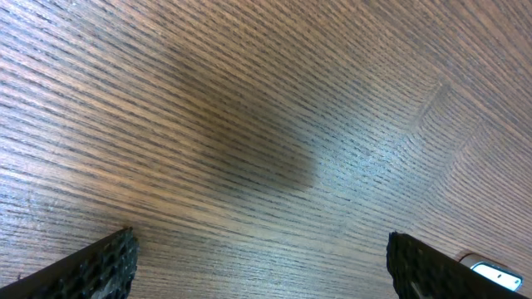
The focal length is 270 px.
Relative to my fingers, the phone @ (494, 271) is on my right.
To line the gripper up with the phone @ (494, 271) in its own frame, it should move 0.152 meters to the right and 0.078 meters down.
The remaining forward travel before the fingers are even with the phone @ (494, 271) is 0.054 meters.
